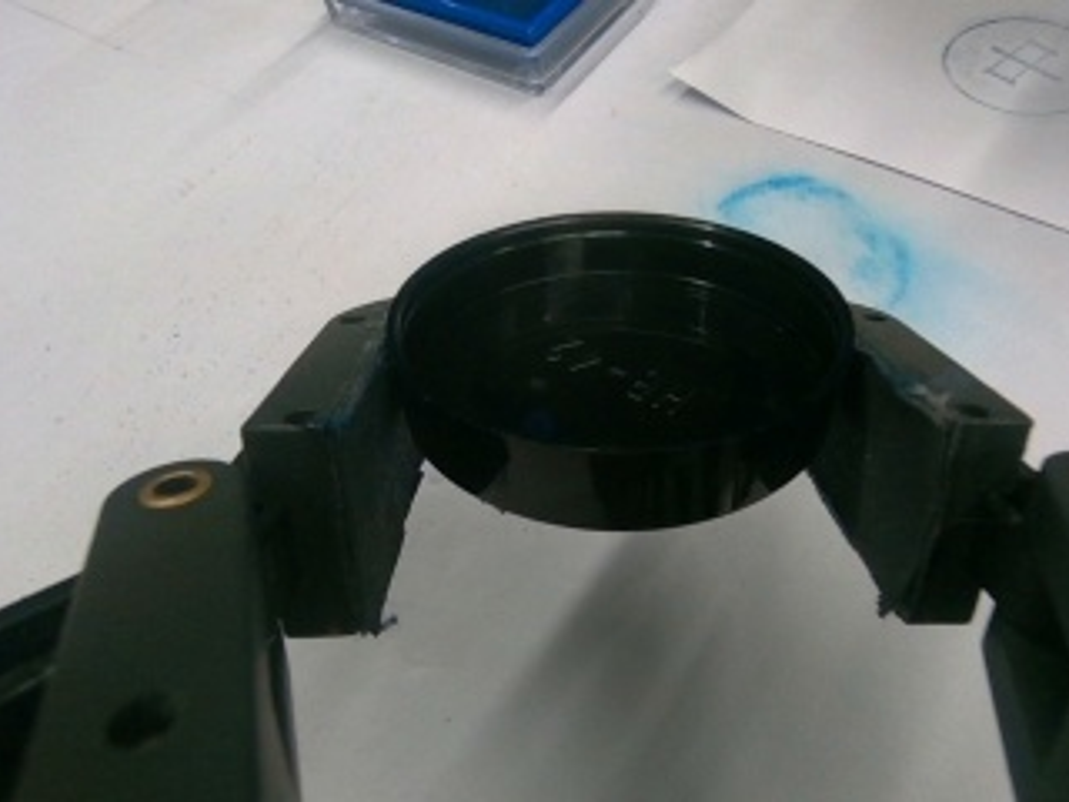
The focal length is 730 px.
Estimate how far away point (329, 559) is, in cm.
7.1
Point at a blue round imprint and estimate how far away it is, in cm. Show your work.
Location: (790, 208)
Opposite edges: (750, 184), (915, 286)
Span in pixels = √((915 − 750)² + (286 − 184)²) = 194 px
Actual span ≈ 4.6 cm
Distance = focal length × actual span / span in pixels = 730 × 4.6 / 194 = 17.3 cm
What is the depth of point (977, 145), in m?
0.18
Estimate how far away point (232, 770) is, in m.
0.04
